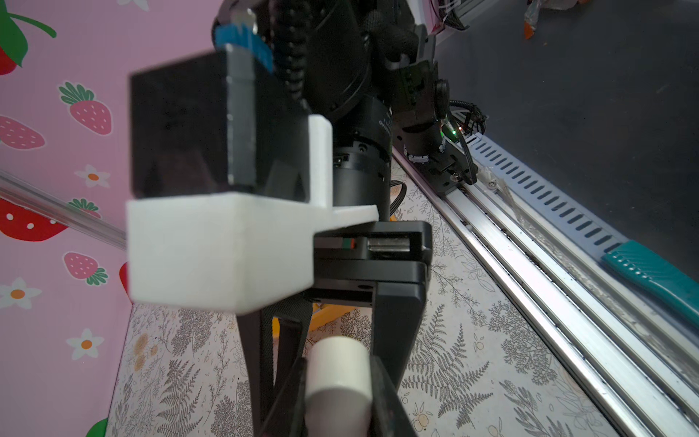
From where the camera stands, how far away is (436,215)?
38.0cm

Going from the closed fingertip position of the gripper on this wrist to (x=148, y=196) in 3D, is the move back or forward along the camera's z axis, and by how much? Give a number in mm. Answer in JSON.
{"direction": "back", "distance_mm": 45}

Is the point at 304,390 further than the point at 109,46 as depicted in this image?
No

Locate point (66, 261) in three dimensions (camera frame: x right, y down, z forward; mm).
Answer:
(-641, 70, 571)

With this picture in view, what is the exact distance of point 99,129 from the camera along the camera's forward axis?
0.52 m

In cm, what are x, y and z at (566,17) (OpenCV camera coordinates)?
(41.8, -36.4, 45.0)

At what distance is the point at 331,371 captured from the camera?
0.07 meters

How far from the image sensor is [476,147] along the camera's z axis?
40.6 centimetres

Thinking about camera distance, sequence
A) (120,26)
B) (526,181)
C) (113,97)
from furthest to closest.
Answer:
(113,97)
(120,26)
(526,181)

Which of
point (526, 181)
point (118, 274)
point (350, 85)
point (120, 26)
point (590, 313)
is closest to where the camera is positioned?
point (350, 85)

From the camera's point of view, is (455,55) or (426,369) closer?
(426,369)

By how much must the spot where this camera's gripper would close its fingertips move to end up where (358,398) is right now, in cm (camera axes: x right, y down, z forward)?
(0.6, -0.4, -2.2)

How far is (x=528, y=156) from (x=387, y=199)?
337 mm

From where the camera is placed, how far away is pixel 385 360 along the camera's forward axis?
0.353ft

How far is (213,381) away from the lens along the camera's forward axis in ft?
1.34

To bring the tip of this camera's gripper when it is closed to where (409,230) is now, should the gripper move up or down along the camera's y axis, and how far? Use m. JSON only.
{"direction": "up", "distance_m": 0.050}

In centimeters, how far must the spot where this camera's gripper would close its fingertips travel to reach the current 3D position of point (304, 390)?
2.0

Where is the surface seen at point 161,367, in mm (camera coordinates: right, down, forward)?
(-347, 252, 475)

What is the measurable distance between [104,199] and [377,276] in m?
0.81

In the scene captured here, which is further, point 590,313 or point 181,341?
point 181,341

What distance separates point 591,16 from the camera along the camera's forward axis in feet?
1.40

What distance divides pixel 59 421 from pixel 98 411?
0.06 meters

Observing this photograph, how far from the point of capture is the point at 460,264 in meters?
0.33

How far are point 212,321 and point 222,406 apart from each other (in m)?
0.14

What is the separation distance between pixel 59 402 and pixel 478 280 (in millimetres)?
749

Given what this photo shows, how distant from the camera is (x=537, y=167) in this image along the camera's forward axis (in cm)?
34.8

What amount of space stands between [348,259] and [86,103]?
26.52 inches
